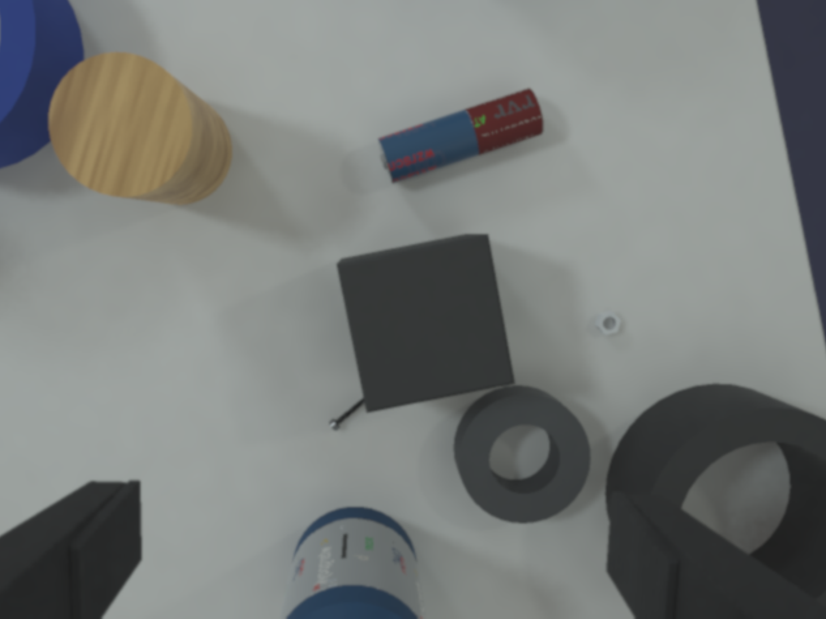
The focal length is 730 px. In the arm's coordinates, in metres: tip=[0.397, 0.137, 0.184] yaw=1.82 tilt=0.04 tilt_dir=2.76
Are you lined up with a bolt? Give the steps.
Bolt: at (345, 415)
Going straight down, the gripper lands at: (370, 371)
Gap right in the picture ≈ -0.010 m
Gap up in the picture ≈ -0.031 m
Picture right, in the arm's axes = (cos(yaw), sin(yaw)) = (cos(1.82), sin(1.82)) = (-0.247, 0.969)
Picture up, in the arm's axes = (-sin(yaw), cos(yaw)) = (-0.969, -0.247)
Move = gap right × picture right + gap up × picture up = -0.010 × (-0.247, 0.969) + (-0.031) × (-0.969, -0.247) = (0.033, -0.002) m
Goal = tip + move = (0.397, 0.137) + (0.033, -0.002) = (0.430, 0.135) m
Distance to move = √(0.033² + (-0.002)²) = 0.033 m
Lined up (within 0.02 m)? 0.033 ≥ 0.02, so no
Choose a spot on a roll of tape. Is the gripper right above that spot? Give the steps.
Roll of tape: at (533, 489)
Going straight down, the gripper lands at: (370, 371)
Gap right in the picture ≈ 0.077 m
Gap up in the picture ≈ -0.062 m
Picture right, in the arm's axes = (cos(yaw), sin(yaw)) = (cos(1.82), sin(1.82)) = (-0.247, 0.969)
Picture up, in the arm's axes = (-sin(yaw), cos(yaw)) = (-0.969, -0.247)
Move = gap right × picture right + gap up × picture up = 0.077 × (-0.247, 0.969) + (-0.062) × (-0.969, -0.247) = (0.041, 0.090) m
Goal = tip + move = (0.397, 0.137) + (0.041, 0.090) = (0.438, 0.227) m
Distance to move = √(0.041² + 0.090²) = 0.099 m
Lined up (within 0.02 m)? 0.099 ≥ 0.02, so no
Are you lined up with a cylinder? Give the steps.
Cylinder: at (137, 132)
Going straight down, the gripper lands at: (370, 371)
Gap right in the picture ≈ -0.082 m
Gap up in the picture ≈ 0.086 m
Picture right, in the arm's axes = (cos(yaw), sin(yaw)) = (cos(1.82), sin(1.82)) = (-0.247, 0.969)
Picture up, in the arm's axes = (-sin(yaw), cos(yaw)) = (-0.969, -0.247)
Move = gap right × picture right + gap up × picture up = -0.082 × (-0.247, 0.969) + 0.086 × (-0.969, -0.247) = (-0.063, -0.101) m
Goal = tip + move = (0.397, 0.137) + (-0.063, -0.101) = (0.334, 0.036) m
Distance to move = √((-0.063)² + (-0.101)²) = 0.119 m
Lined up (within 0.02 m)? 0.119 ≥ 0.02, so no
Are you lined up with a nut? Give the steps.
Nut: at (612, 327)
Going straight down, the gripper lands at: (370, 371)
Gap right in the picture ≈ 0.114 m
Gap up in the picture ≈ 0.012 m
Picture right, in the arm's axes = (cos(yaw), sin(yaw)) = (cos(1.82), sin(1.82)) = (-0.247, 0.969)
Picture up, in the arm's axes = (-sin(yaw), cos(yaw)) = (-0.969, -0.247)
Move = gap right × picture right + gap up × picture up = 0.114 × (-0.247, 0.969) + 0.012 × (-0.969, -0.247) = (-0.040, 0.108) m
Goal = tip + move = (0.397, 0.137) + (-0.040, 0.108) = (0.357, 0.245) m
Distance to move = √((-0.040)² + 0.108²) = 0.115 m
Lined up (within 0.02 m)? 0.115 ≥ 0.02, so no
